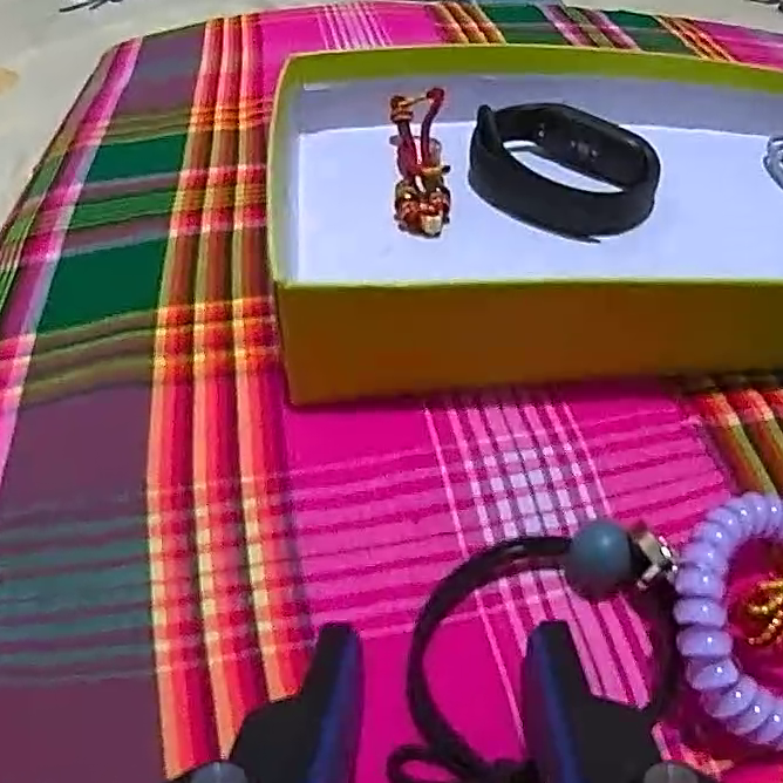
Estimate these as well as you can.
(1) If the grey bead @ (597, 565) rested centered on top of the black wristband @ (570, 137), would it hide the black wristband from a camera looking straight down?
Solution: no
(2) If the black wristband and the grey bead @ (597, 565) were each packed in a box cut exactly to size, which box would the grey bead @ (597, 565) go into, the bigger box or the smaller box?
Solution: the smaller box
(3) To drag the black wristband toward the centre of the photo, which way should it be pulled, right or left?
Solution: left
